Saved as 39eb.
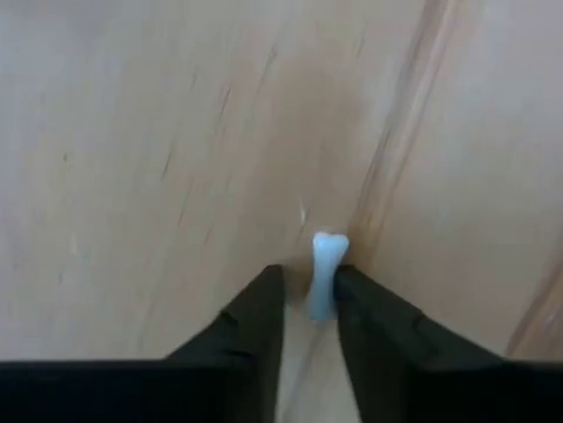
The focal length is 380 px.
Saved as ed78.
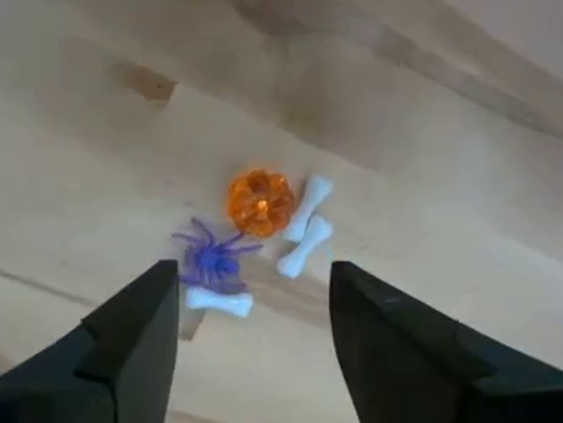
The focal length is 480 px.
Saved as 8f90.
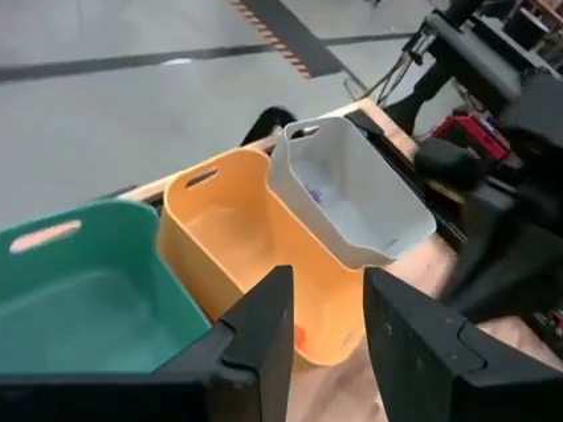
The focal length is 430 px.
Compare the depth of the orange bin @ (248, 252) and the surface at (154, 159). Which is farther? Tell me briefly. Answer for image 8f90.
the surface at (154, 159)
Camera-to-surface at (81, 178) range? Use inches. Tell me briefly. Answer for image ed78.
Close to 6.1 inches.
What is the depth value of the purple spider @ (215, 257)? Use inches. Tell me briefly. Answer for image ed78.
About 6.8 inches from the camera.
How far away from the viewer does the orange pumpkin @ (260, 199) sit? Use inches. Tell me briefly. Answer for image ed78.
Looks like 6.7 inches.
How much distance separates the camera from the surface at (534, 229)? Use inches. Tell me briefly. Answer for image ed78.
The surface at (534, 229) sits about 7.8 inches away.
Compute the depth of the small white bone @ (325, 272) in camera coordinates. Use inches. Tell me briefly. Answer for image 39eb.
It's roughly 3.9 inches from the lens.
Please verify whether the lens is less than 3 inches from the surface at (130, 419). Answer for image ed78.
Yes
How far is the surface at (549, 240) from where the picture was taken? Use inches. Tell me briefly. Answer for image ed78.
Roughly 7.9 inches from the viewpoint.
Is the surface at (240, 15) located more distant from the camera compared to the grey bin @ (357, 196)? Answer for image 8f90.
Yes
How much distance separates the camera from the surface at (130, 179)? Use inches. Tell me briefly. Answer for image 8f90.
Roughly 60.4 inches.
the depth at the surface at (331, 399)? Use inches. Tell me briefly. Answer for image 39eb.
I'd estimate 4.4 inches.
